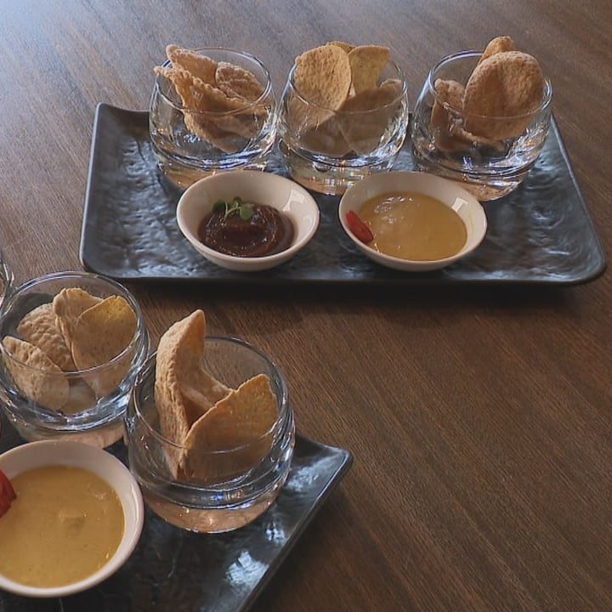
Q: So how far away from us is the golden brown chip near (232, 433) in this picture?
1. 564 millimeters 2. 168 millimeters 3. 308 millimeters
A: 1
Q: How far does the glass filled with crackers near (208, 429) lie from the point of view of this shot?
1. 559 millimeters 2. 275 millimeters
A: 1
Q: Between the black ceramic tray near (331, 257) and the white ceramic dipping bowl near (53, 458), what's the distance?
1. 136 millimeters 2. 225 millimeters 3. 82 millimeters
A: 2
Q: Tell me the distance between the camera and the white ceramic dipping bowl near (53, 458).
1. 845 millimeters 2. 1203 millimeters 3. 1711 millimeters 4. 594 millimeters
A: 4
Q: distance between the glass filled with crackers near (208, 429) and the golden brown chip near (232, 433)?
A: 12 millimeters.
Q: What is the distance between the camera and the clear drinking glass near (234, 467)?
1. 563 millimeters 2. 879 millimeters
A: 1
Q: If I'm looking through this camera, how far away is the black ceramic tray near (331, 257)?
1. 737 millimeters 2. 510 millimeters
A: 1
